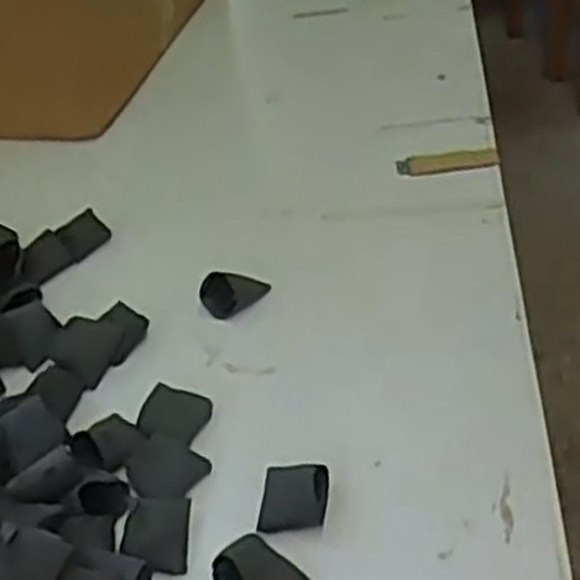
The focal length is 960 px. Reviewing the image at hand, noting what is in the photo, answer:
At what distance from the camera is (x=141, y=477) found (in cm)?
53.3

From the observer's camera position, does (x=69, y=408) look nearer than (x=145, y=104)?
Yes

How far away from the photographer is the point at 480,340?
58.7cm

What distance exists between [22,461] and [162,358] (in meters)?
0.120

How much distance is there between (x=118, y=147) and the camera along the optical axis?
2.658 feet

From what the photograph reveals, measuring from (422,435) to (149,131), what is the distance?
0.407 m

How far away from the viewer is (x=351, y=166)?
73.1 cm

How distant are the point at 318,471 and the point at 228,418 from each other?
0.259 feet

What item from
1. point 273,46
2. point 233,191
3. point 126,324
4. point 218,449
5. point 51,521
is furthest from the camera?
point 273,46

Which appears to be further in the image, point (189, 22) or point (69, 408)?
point (189, 22)

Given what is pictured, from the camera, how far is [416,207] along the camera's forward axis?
68.9 centimetres

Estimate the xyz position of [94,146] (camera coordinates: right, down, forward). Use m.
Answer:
(-0.161, -0.118, 0.814)

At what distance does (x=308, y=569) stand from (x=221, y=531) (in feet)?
0.195

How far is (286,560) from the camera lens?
482 millimetres

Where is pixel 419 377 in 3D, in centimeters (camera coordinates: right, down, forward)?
(7.7, 5.2, 56.7)

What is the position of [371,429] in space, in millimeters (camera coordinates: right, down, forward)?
(46, 79, 539)

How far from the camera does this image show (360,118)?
81.1cm

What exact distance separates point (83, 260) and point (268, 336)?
0.594 ft

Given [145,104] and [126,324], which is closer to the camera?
[126,324]

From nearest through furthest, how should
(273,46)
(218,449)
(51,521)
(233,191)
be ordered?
(51,521), (218,449), (233,191), (273,46)

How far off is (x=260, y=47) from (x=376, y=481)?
1.676ft

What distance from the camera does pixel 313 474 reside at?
1.672 ft

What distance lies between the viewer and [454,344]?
58.3 centimetres
